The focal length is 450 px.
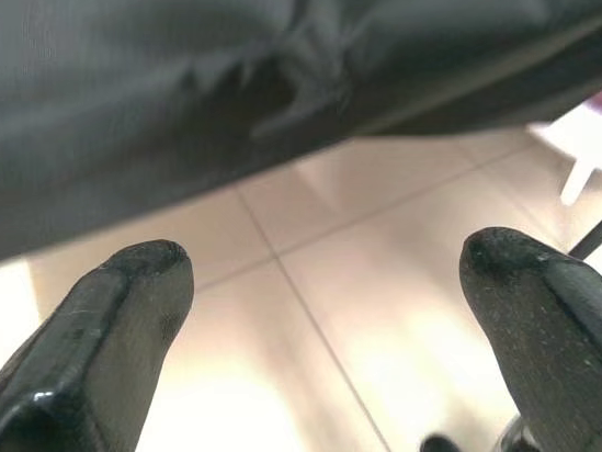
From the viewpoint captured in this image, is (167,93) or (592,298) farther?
(167,93)

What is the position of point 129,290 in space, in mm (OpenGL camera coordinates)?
(-28, -11, -73)

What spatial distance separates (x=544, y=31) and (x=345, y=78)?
0.09 meters

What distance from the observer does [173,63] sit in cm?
12.8

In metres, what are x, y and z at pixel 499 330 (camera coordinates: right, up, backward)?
(0.039, -0.020, -0.088)

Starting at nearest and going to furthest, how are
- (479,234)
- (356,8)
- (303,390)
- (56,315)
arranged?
(56,315) → (479,234) → (356,8) → (303,390)

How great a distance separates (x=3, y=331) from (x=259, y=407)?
1.531 ft

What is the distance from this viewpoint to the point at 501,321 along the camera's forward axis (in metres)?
0.09

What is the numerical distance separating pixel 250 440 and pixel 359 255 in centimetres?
38.7

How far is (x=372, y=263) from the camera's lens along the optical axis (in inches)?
34.61

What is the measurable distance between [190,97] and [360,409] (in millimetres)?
729

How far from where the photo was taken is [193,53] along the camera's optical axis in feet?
0.43

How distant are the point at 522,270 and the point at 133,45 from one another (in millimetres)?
113

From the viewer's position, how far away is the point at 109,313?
0.219 ft

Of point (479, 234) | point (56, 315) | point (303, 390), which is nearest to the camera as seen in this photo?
point (56, 315)

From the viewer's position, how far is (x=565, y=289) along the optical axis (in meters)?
0.07

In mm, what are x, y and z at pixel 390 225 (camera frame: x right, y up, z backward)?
(182, 1, -916)

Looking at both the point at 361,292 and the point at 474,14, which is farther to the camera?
the point at 361,292

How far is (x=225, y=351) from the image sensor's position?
2.651 feet

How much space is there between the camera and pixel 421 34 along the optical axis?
15.3 cm

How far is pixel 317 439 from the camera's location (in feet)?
2.40

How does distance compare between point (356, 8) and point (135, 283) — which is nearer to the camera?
point (135, 283)

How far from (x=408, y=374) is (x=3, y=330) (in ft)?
2.33
